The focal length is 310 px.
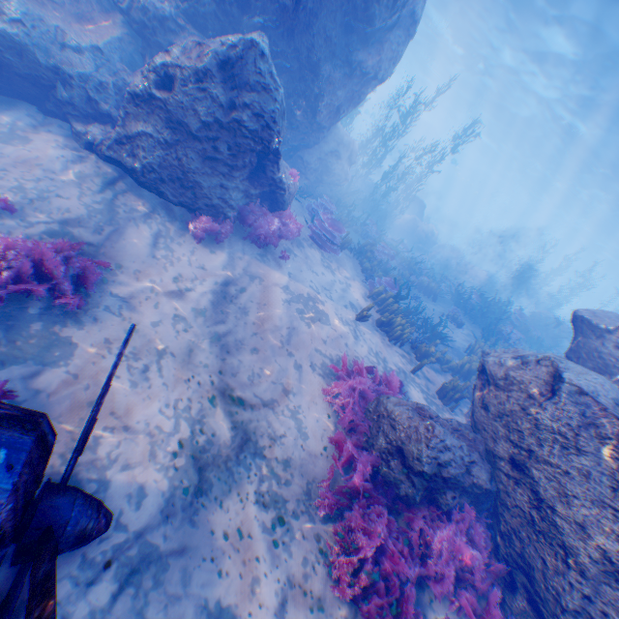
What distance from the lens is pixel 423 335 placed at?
11.6 metres

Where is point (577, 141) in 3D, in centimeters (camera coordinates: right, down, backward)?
(2039, -1275, -2352)

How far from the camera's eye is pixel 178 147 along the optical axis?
6.30 meters

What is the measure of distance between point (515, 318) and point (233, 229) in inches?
588

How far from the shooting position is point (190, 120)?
19.7ft

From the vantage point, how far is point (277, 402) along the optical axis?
564 centimetres

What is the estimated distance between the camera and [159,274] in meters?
6.19

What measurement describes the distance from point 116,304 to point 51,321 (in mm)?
943

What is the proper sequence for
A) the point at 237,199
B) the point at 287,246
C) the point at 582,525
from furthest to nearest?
the point at 287,246 → the point at 237,199 → the point at 582,525

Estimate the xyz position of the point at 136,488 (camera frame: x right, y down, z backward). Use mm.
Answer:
(-2053, 2133, -3680)

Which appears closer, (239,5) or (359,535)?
(359,535)

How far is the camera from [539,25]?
16.6 m

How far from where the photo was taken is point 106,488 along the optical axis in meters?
3.52

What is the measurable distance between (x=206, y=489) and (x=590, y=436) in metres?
5.23

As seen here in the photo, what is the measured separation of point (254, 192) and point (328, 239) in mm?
3567

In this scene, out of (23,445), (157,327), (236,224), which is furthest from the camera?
(236,224)

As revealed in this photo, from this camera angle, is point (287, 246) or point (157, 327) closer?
point (157, 327)

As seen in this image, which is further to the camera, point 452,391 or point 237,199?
point 452,391

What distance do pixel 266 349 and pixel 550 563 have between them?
5.30 m

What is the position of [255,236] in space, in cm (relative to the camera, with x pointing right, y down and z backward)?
(-141, -192, -812)

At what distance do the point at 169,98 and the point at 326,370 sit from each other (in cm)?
623

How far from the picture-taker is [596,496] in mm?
3928

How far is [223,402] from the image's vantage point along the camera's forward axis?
16.8 ft
